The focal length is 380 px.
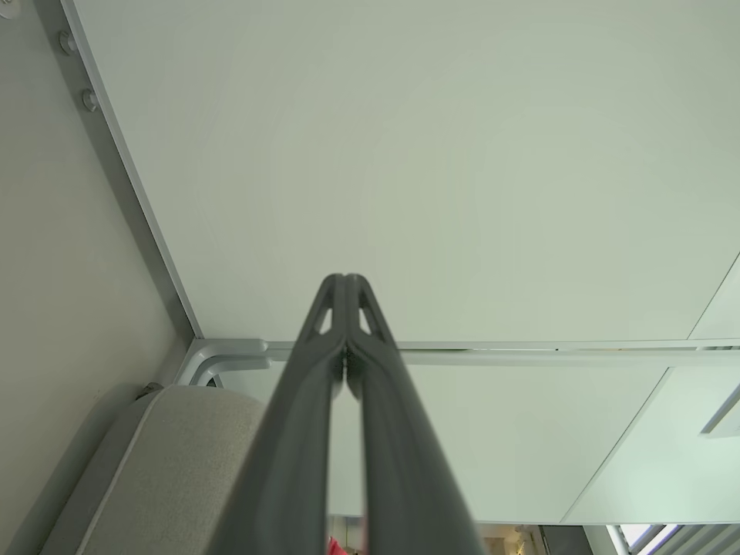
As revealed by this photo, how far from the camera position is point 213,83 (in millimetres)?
607

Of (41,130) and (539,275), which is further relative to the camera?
(539,275)

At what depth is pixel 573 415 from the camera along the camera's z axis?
98.8 cm

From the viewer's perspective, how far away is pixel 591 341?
2.835 feet

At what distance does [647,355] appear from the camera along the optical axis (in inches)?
34.70

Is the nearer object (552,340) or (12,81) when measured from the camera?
(12,81)

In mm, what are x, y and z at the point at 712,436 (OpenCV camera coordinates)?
(910, 423, 1010)

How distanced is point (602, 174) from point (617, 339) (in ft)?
1.293

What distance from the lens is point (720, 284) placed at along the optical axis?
0.783 meters

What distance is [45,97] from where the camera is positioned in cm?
58.7

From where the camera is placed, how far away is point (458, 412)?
38.87 inches

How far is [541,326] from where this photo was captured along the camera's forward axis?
0.846 metres

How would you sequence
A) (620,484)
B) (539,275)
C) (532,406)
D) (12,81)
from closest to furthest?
(12,81) → (539,275) → (532,406) → (620,484)

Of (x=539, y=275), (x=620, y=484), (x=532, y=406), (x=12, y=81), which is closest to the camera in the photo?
(x=12, y=81)

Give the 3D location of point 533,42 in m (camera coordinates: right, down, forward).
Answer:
(0.241, -0.346, 0.576)

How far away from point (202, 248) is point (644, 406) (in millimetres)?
1133

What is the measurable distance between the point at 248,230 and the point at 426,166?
1.192 ft

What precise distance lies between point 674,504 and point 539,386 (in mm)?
749

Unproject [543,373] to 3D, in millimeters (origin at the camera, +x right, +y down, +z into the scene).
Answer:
(411, 228, 912)

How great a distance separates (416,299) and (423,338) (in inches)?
4.29

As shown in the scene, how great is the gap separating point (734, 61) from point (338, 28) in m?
0.595

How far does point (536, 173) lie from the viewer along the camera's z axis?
675 mm
